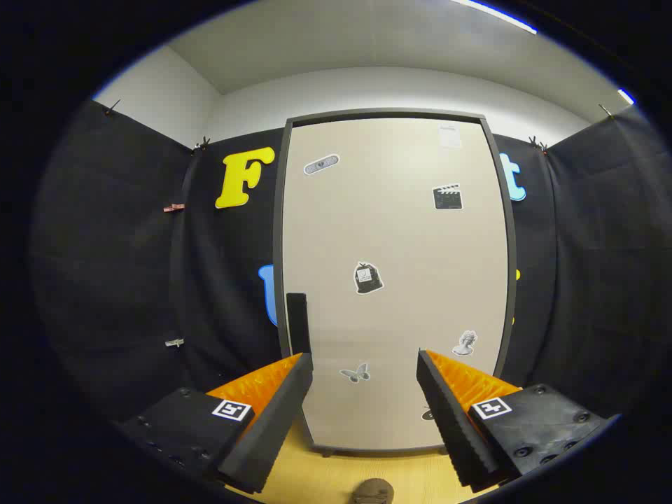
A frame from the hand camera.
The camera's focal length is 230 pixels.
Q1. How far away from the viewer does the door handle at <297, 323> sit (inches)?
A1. 13.7 inches.

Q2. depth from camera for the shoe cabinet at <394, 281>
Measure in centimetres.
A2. 30.7 centimetres or so.

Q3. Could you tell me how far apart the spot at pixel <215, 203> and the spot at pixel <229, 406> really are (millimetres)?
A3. ~1020 millimetres

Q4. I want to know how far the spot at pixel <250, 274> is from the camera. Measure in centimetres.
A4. It's about 85.2 centimetres away.

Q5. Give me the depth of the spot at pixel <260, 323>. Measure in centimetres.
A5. Approximately 82.8 centimetres.

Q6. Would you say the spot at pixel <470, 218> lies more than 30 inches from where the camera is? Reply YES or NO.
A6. NO.

